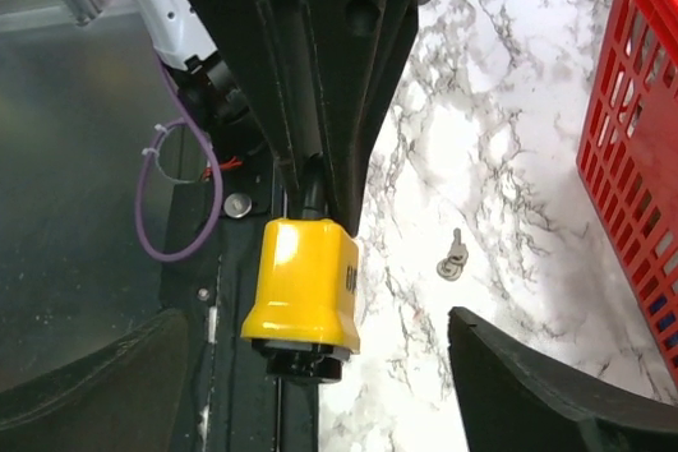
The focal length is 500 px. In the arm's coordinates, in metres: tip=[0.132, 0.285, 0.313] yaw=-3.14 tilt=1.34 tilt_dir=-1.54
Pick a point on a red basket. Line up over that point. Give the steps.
Red basket: pixel (660, 144)
Going straight down, the gripper lands at: (316, 319)
Gap right in the picture ≈ 0.204 m
Gap up in the picture ≈ 0.159 m
Picture right, in the arm's axes = (cos(yaw), sin(yaw)) = (cos(-3.14), sin(-3.14)) = (-1.000, -0.002)
Picture up, in the arm's axes = (-sin(yaw), cos(yaw)) = (0.002, -1.000)
Move = gap right × picture right + gap up × picture up = 0.204 × (-1.000, -0.002) + 0.159 × (0.002, -1.000) = (-0.204, -0.159) m
Target = tip + move = (0.132, 0.285) + (-0.204, -0.159) = (-0.072, 0.126) m
Distance to move = √((-0.204)² + (-0.159)²) = 0.259 m
Lined up before the move (within 0.02 m)? 0.259 ≥ 0.02, so no
